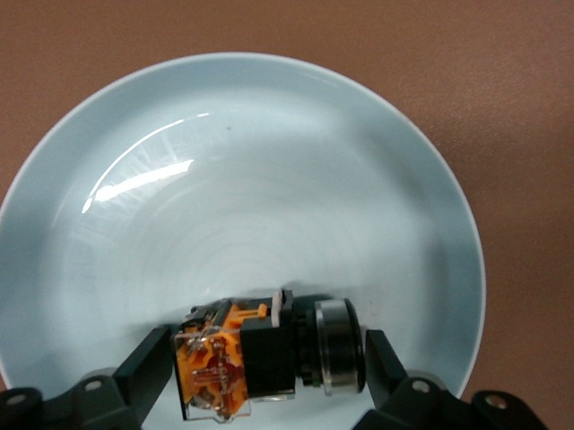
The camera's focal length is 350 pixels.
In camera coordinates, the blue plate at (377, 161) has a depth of 5.4in.
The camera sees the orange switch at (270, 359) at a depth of 4.7in.
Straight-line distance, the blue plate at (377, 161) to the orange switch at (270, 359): 3.3in.
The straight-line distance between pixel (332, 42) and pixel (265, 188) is 2.5in.
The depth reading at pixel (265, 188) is 5.5in.
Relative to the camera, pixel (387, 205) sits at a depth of 5.6in.
